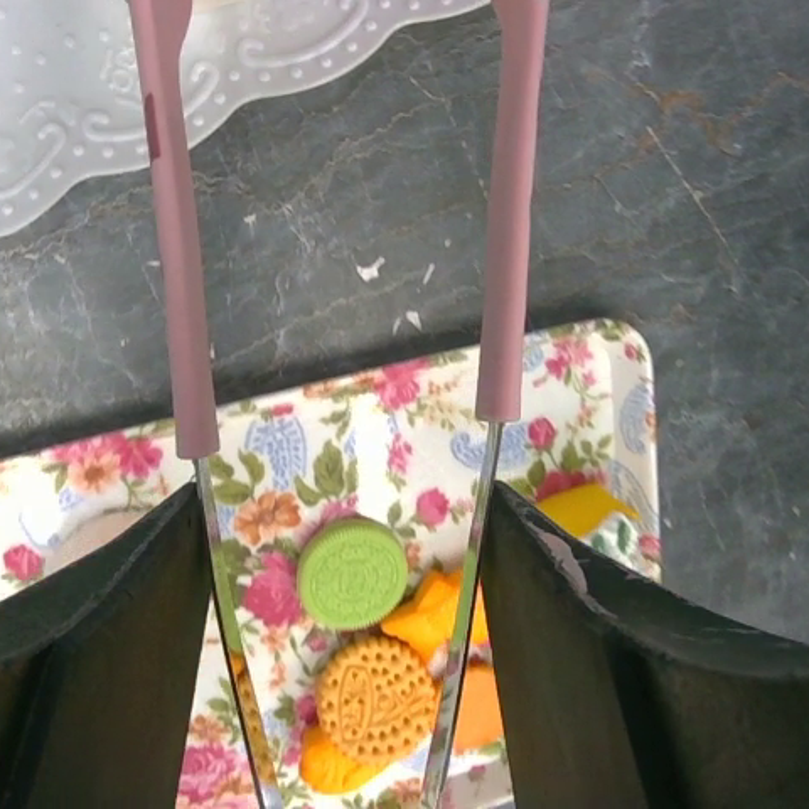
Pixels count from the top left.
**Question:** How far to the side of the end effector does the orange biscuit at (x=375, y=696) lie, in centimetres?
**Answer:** 1.0 cm right to line up with the orange biscuit at (x=375, y=696).

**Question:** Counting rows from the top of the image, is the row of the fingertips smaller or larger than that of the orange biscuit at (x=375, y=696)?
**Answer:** The row number is smaller for the fingertips.

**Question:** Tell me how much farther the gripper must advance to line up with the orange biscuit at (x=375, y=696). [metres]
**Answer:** 0.014 m more.

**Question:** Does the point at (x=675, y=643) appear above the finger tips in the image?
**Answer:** No.

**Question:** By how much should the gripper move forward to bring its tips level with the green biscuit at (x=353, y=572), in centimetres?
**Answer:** 5.0 cm ahead.

